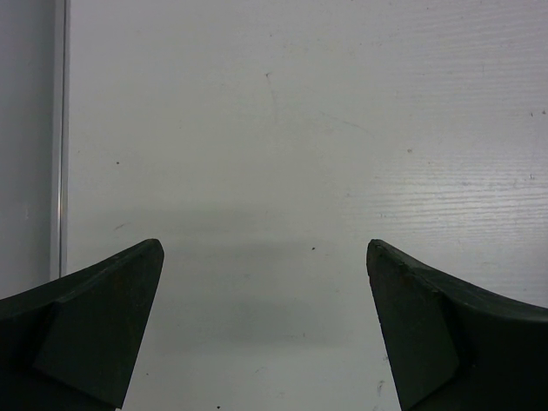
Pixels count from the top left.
Operator: Is the point at (x=461, y=246) nearer the camera than the point at (x=70, y=338), or is it the reverse?
Robot: point at (x=70, y=338)
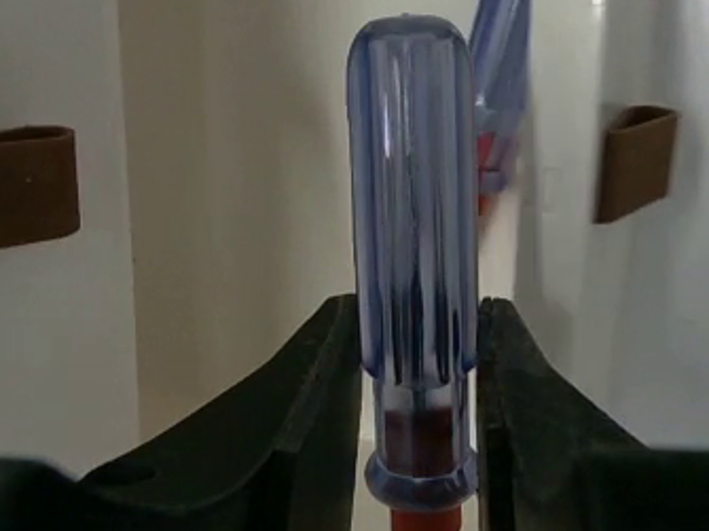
Operator: Is the point at (x=388, y=202) nearer the camera than the point at (x=37, y=339), or is it the reverse?
Robot: point at (x=388, y=202)
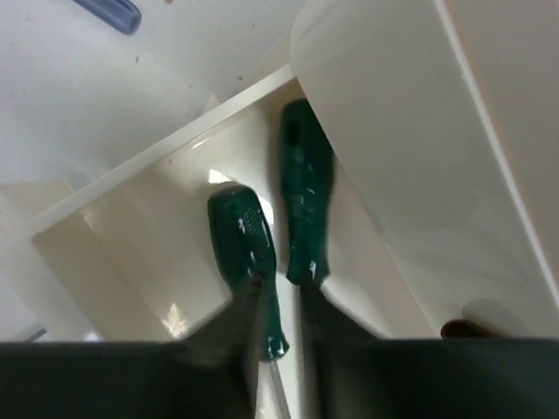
Operator: Is the point at (x=383, y=105) nearer the camera than the point at (x=359, y=393), or is it the reverse?
Robot: point at (x=359, y=393)
